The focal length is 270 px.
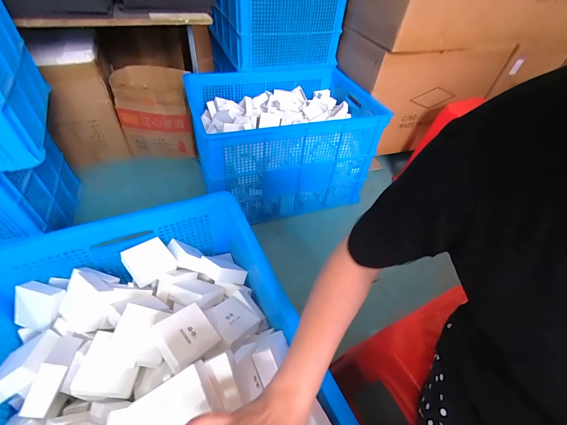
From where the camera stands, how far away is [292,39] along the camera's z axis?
1.368 metres

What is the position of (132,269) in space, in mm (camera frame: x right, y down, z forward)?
(-356, 133, 643)

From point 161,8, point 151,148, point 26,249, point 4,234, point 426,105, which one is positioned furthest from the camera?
point 151,148

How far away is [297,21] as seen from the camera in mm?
1324

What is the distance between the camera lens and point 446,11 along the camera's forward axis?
1.129 m

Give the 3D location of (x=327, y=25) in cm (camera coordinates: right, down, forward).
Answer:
(22.2, -94.3, 137.9)

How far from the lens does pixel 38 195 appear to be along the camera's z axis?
3.586 ft

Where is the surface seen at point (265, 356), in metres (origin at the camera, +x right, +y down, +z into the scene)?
(-0.031, 0.247, 0.467)

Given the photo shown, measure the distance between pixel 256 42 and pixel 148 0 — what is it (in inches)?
19.48

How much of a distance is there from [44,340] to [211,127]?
939mm

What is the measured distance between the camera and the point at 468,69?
140.4cm

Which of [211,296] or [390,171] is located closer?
[211,296]

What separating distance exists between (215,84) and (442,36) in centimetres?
106.9

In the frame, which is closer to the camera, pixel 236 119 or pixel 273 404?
pixel 273 404

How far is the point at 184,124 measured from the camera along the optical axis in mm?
1586

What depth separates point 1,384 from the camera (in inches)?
18.66

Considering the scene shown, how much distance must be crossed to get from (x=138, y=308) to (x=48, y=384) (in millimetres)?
174

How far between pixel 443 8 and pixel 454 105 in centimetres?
48.5

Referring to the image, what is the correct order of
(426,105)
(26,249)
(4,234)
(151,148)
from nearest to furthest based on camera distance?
(26,249) → (4,234) → (426,105) → (151,148)

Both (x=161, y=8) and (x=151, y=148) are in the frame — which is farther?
(x=151, y=148)

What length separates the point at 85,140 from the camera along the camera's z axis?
1502 millimetres

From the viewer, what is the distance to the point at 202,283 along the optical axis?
0.713 m

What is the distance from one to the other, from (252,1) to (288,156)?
654mm
